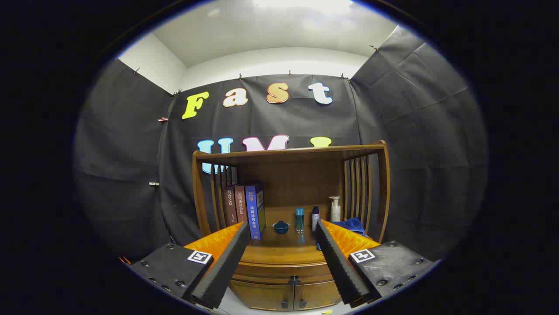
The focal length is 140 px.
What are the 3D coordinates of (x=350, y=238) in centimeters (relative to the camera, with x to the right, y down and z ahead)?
(5.7, 7.2, 9.4)

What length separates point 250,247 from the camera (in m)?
0.432

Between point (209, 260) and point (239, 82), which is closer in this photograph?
point (209, 260)

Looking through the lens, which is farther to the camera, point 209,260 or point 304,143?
point 304,143

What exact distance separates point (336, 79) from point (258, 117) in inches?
39.18

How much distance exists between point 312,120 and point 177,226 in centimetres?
162.1

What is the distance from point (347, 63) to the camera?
1332 millimetres

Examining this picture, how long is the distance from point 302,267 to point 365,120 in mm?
1273

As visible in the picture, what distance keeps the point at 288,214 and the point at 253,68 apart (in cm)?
168.2

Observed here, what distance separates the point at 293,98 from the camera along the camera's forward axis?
113.2 cm

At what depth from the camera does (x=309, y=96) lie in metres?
1.144

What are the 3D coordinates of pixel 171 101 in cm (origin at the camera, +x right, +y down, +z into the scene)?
(-123.9, -78.5, 107.0)

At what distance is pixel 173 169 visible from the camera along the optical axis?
981 millimetres

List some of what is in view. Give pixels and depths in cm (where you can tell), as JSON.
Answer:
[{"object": "white pump bottle", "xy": [335, 209], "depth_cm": 56.4}, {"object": "small white bottle", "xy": [315, 218]}, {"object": "blue cloth", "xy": [349, 225], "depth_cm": 44.6}, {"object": "small blue bowl", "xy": [281, 227], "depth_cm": 54.9}, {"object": "wooden cabinet", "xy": [288, 258], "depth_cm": 36.0}, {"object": "drawer", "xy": [284, 276]}]

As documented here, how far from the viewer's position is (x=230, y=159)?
407 mm

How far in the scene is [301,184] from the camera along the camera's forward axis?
68.0 centimetres

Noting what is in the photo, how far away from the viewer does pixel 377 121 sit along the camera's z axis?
990 mm

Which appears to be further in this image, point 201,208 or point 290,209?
point 290,209
